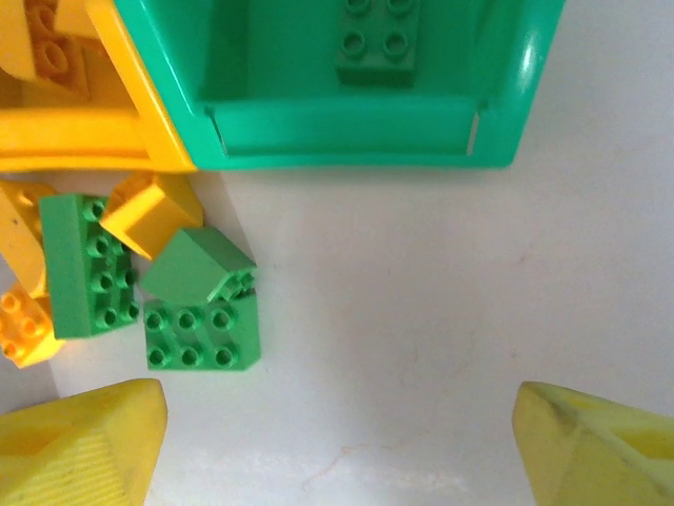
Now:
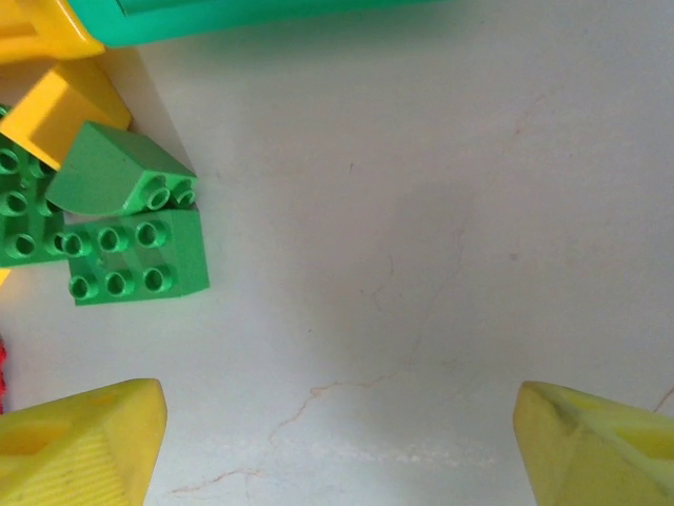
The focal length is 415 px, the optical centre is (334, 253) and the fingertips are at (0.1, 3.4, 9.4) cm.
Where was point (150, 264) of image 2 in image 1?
[221, 343]
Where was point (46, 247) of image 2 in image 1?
[122, 315]
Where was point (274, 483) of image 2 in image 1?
out of view
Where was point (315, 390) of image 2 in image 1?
[345, 449]
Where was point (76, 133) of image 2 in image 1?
[169, 235]
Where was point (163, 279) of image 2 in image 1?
[232, 357]
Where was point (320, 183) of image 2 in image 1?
[361, 283]
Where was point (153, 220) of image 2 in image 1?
[225, 307]
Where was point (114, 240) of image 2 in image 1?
[190, 321]
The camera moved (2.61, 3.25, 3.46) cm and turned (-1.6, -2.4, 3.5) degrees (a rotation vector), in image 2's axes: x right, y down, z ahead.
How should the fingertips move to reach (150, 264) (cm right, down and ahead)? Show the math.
Match in image 1: (221, 343)
Lens distortion: small
Without the rotation = (221, 343) rotated by (1.6, 2.4, -3.5) degrees = (245, 336)
Parallax in x = 245 − 150 = 95 px
Pixels from centre = 245 − 334 = -89 px
Depth = (focal length × move right − pixels from centre × move ahead) / parallax = (415 × 2.61 − (-89) × 3.46) / 95 = (1083.15 − (-307.94)) / 95 = 1391.09 / 95 = 14.6 cm
Right of the camera = (x − centre x) × depth / focal length = (150 − 334) × 14.6 / 415 = -6.5 cm
Down from the camera = (y − centre y) × depth / focal length = (264 − 253) × 14.6 / 415 = 0.4 cm
Offset = (right, down, depth) − fingertips = (-6.5, 0.4, 14.6) − (0.1, 3.4, 9.4) = (-6.6, -3.0, 5.2) cm
Is that point where the fingertips would close? no
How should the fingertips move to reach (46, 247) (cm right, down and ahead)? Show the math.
Match in image 1: (122, 315)
Lens distortion: small
Without the rotation = (122, 315) rotated by (1.6, 2.4, -3.5) degrees = (148, 314)
Parallax in x = 148 − 46 = 102 px
Pixels from centre = 148 − 334 = -186 px
Depth = (focal length × move right − pixels from centre × move ahead) / parallax = (415 × 2.61 − (-186) × 3.46) / 102 = (1083.15 − (-643.56)) / 102 = 1726.71 / 102 = 16.9 cm
Right of the camera ≈ -11.9 cm
Down from the camera ≈ -0.2 cm
Offset = (right, down, depth) − fingertips = (-11.9, -0.2, 16.9) − (0.1, 3.4, 9.4) = (-12.0, -3.6, 7.5) cm
Is that point where the fingertips would close? no
